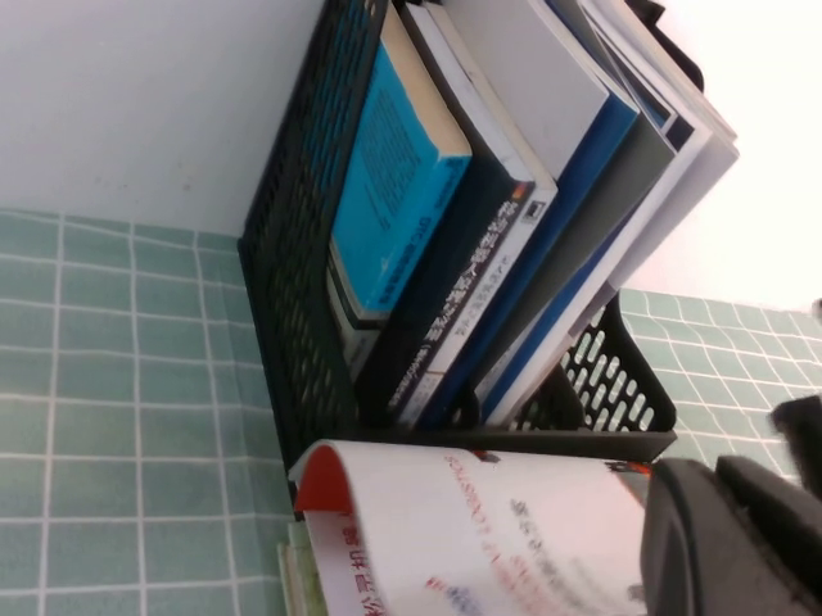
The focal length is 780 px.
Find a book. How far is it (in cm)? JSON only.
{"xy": [412, 153], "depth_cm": 40.0}
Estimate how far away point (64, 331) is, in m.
0.527
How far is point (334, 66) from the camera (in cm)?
50.5
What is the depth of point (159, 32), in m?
0.523
